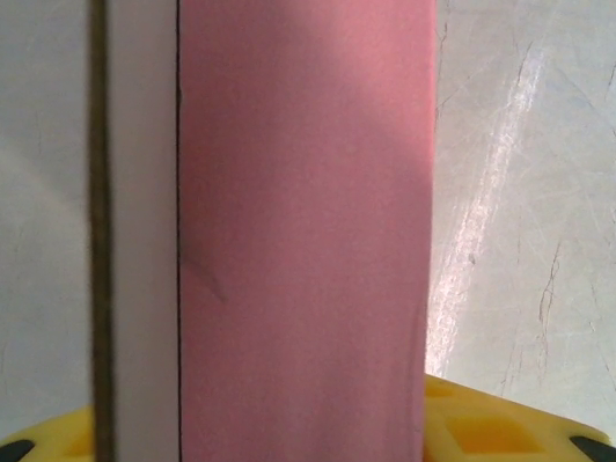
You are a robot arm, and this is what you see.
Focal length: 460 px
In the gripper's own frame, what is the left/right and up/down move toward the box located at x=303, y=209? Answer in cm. right 0 centimeters / up 5 centimeters
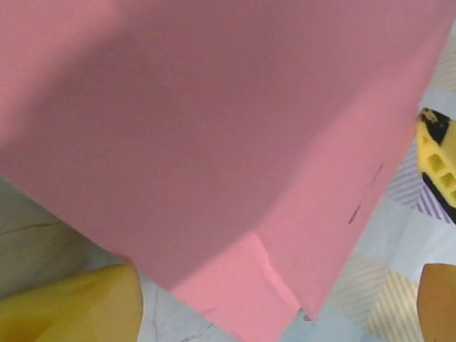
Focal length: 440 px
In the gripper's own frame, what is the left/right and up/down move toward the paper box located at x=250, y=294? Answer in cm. left 1 centimeter / down 6 centimeters
